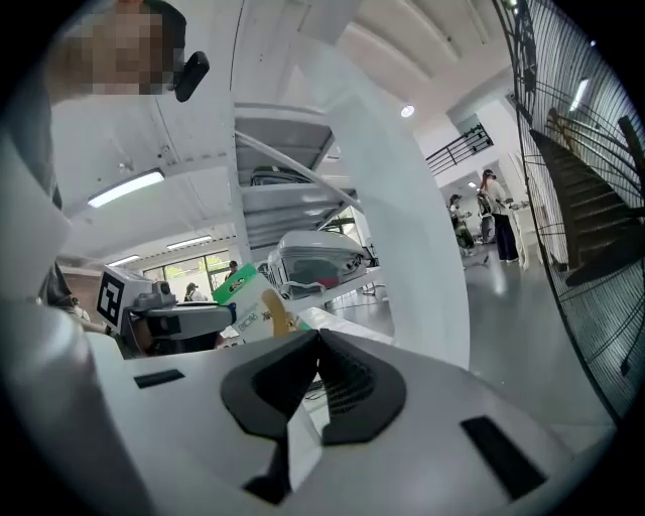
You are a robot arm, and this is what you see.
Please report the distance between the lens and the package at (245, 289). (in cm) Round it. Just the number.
18
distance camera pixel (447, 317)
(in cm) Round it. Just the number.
38
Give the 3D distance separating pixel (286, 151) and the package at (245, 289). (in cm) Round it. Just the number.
98
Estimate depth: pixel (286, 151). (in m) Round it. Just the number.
0.85
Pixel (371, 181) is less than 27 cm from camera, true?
No.
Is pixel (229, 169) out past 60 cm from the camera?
No.
